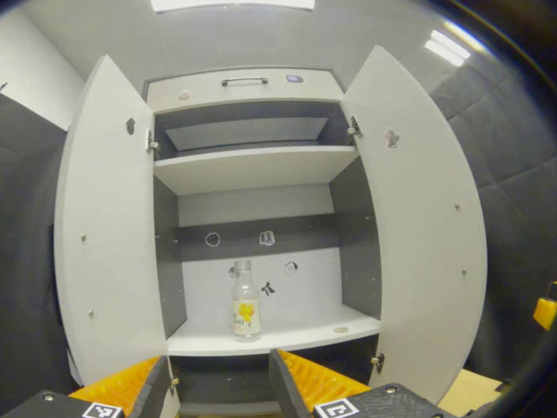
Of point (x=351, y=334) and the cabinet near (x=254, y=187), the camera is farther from the cabinet near (x=254, y=187).
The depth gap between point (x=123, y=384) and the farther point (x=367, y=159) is 0.452 m.
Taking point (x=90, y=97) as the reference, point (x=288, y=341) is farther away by 0.207 m.
